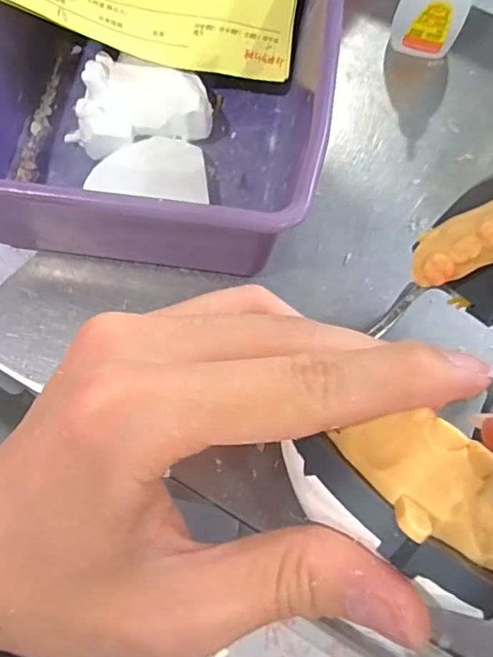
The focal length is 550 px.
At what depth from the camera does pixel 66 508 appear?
0.118 meters

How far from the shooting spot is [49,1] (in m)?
0.243

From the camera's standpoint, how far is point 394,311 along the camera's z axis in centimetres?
23.0

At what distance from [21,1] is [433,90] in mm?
219

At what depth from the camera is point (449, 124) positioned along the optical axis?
30.1 centimetres

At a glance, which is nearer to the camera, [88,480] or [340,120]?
[88,480]

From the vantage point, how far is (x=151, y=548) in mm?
125

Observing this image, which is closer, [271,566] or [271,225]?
[271,566]

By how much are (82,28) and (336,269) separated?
0.544 feet

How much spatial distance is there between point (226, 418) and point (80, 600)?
53mm

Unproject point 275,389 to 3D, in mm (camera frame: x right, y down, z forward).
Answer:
(6, 12, 115)

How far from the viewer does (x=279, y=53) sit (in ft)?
0.917

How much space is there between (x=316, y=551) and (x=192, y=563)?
0.028 meters

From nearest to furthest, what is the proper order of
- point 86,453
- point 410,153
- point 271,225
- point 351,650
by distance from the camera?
point 86,453 < point 271,225 < point 410,153 < point 351,650

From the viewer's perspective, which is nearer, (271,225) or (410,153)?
(271,225)

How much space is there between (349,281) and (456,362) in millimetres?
142

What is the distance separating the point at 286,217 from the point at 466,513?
117 millimetres

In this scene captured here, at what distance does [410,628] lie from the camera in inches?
4.31

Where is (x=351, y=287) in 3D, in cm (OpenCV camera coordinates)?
(4.9, -2.0, 26.2)

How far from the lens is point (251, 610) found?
0.399ft

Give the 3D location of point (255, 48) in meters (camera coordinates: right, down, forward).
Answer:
(0.004, -0.143, 0.277)

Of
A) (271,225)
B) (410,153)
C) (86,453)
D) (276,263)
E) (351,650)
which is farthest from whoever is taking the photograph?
(351,650)

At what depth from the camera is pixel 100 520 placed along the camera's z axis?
11.7 cm
